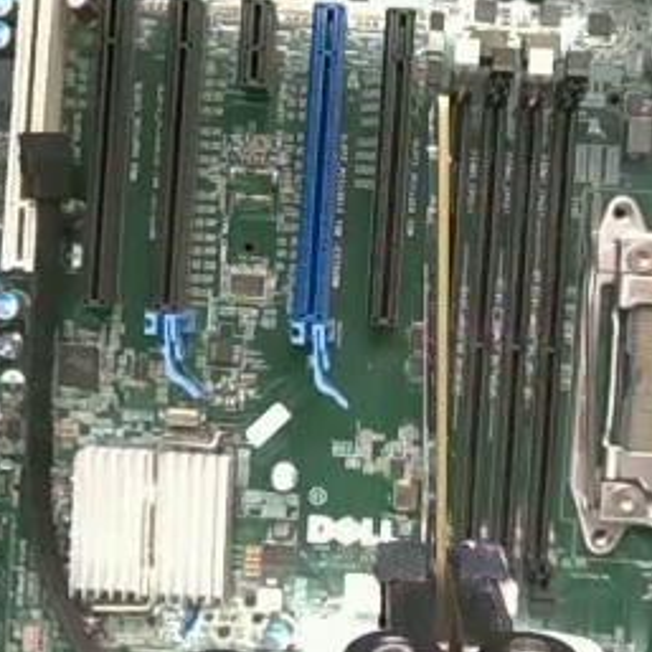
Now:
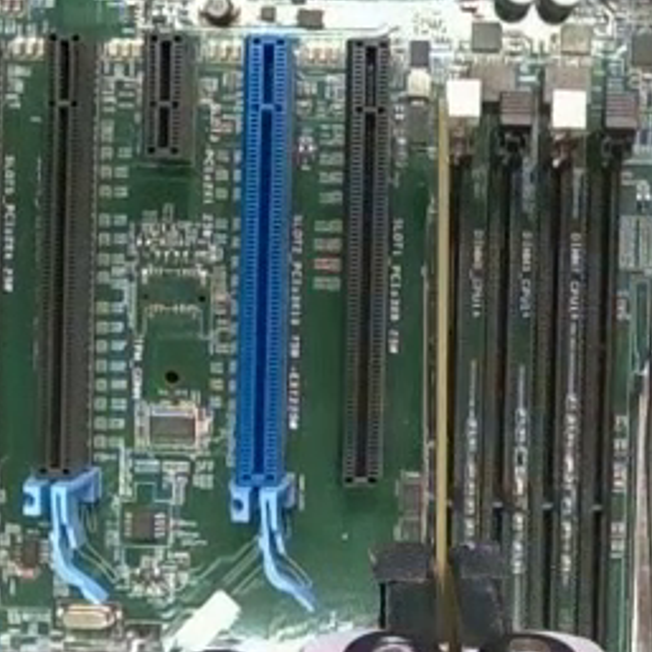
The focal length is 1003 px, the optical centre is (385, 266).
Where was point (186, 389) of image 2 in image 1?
[258, 256]
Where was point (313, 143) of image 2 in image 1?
[358, 81]
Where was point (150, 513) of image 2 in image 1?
[230, 344]
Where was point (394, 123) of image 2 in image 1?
[417, 69]
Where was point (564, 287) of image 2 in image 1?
[534, 193]
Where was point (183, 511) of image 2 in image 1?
[253, 344]
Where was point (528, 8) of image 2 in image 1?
out of view
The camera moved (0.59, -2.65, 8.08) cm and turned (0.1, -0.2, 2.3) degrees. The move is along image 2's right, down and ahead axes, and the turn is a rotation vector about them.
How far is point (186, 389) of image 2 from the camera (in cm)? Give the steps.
Match in image 1: (258, 256)
Lens distortion: small
Corrected for the turn = (258, 256) rotated by (-0.1, 0.2, -2.3) degrees = (261, 263)
Shift in y = 263 - 389 = -126 px
Pixels from centre = 263 - 266 = -3 px
Depth = (focal length · move down - pixels from centre · move ahead) / shift = (1003 · (-2.65) - (-3) · 8.08) / (-126) = (-2657.95 - (-24.24)) / (-126) = -2633.71 / (-126) = 20.9 cm
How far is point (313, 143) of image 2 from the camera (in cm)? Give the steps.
Match in image 1: (358, 81)
Lens distortion: small
Corrected for the turn = (358, 81) rotated by (-0.1, 0.2, -2.3) degrees = (354, 84)
Shift in y = 84 - 143 = -59 px
Pixels from centre = 84 - 266 = -182 px
Depth = (focal length · move down - pixels from centre · move ahead) / shift = (1003 · (-2.65) - (-182) · 8.08) / (-59) = (-2657.95 - (-1470.56)) / (-59) = -1187.39 / (-59) = 20.1 cm
